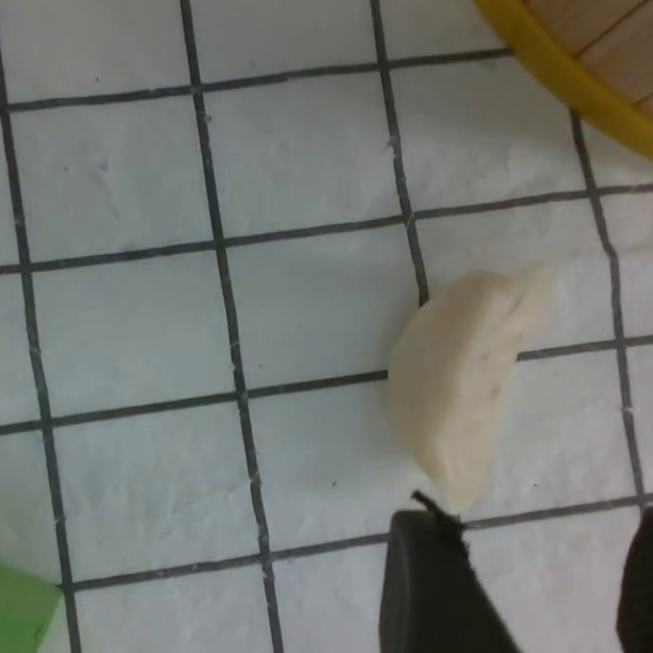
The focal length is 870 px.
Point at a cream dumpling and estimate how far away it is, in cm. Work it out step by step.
Pixel: (463, 381)
Edge pixels: (391, 350), (507, 393)
Size in pixels = sqrt((507 - 391)^2 + (393 - 350)^2) = 124 px
Physical size: about 2.9 cm
Depth = focal length * physical size / size in pixels = 870 * 2.9 / 124 = 20.3 cm
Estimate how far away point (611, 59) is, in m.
0.208
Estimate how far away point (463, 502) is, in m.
0.213
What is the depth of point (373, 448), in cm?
21.8
